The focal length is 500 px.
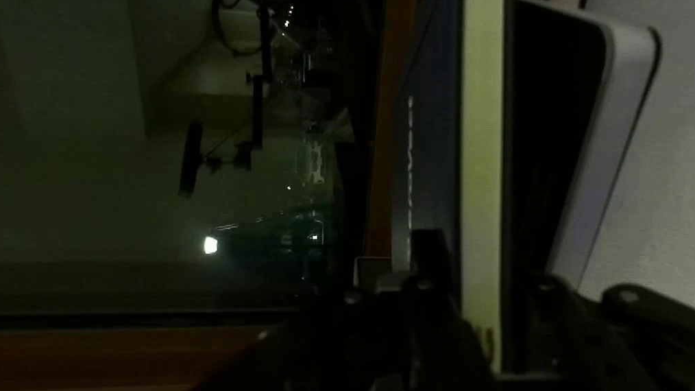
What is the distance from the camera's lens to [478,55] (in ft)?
0.407

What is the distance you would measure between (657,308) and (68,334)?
545mm

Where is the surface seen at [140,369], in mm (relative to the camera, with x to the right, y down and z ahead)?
(-205, 173, 504)

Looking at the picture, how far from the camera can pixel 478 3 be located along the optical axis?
0.408 ft

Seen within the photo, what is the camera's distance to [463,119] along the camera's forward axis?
0.125 m

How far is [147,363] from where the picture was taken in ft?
1.677

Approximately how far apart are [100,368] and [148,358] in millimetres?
43

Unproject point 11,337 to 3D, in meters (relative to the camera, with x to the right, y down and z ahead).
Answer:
(-0.330, 0.141, 0.505)

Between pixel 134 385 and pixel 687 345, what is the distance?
500 mm

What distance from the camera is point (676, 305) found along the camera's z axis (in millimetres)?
115

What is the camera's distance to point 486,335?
0.123 metres

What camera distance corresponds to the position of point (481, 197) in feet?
0.406

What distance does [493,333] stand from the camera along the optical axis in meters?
0.122

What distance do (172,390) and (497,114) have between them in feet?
1.574

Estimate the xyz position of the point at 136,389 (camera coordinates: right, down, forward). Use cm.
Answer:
(-20.3, 18.7, 48.8)

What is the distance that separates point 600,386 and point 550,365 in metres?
0.024

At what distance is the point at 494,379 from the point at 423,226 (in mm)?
87

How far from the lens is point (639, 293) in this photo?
0.118m
